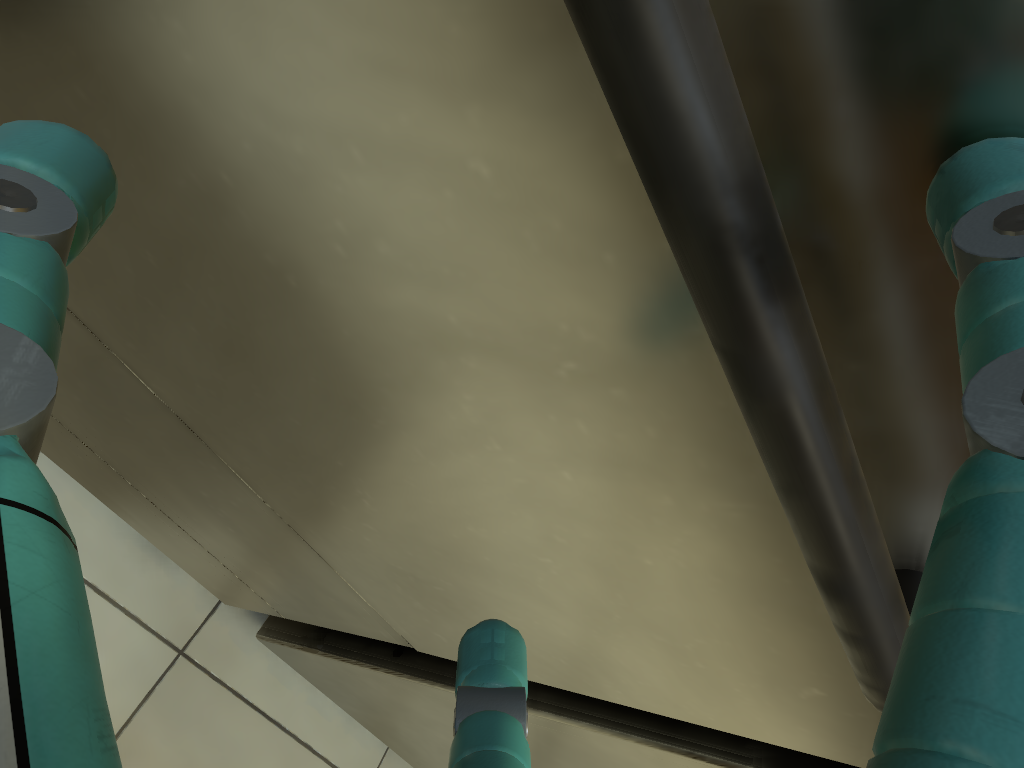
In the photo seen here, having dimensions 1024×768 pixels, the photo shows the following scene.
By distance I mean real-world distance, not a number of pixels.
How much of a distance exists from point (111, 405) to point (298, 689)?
53.8cm

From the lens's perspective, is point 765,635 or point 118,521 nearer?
point 765,635

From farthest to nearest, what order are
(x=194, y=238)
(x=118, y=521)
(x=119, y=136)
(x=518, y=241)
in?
(x=118, y=521), (x=194, y=238), (x=119, y=136), (x=518, y=241)

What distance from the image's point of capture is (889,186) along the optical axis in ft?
0.397

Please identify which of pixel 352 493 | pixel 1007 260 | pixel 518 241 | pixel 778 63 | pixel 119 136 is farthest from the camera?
pixel 352 493

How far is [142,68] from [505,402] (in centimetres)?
13.8

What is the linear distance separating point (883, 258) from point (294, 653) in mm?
594

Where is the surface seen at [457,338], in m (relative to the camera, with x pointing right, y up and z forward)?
(-0.017, 0.014, 0.206)

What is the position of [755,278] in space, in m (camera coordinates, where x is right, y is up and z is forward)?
(0.035, 0.015, 0.098)

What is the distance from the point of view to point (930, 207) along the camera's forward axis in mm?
108

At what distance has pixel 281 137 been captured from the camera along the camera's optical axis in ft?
0.586

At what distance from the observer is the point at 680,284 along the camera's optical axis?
15.6cm

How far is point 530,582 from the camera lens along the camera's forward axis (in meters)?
0.306

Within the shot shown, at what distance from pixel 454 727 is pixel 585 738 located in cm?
29.5

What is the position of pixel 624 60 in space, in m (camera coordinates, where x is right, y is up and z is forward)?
(0.014, 0.039, 0.082)

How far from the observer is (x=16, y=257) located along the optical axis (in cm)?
8.1

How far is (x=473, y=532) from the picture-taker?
296mm

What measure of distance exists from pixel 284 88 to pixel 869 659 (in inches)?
7.52

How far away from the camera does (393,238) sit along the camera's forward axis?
0.613ft

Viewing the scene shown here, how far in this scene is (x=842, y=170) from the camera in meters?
0.122

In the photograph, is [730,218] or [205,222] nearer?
[730,218]

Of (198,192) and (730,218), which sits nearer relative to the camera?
(730,218)

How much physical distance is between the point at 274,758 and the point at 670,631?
0.678m
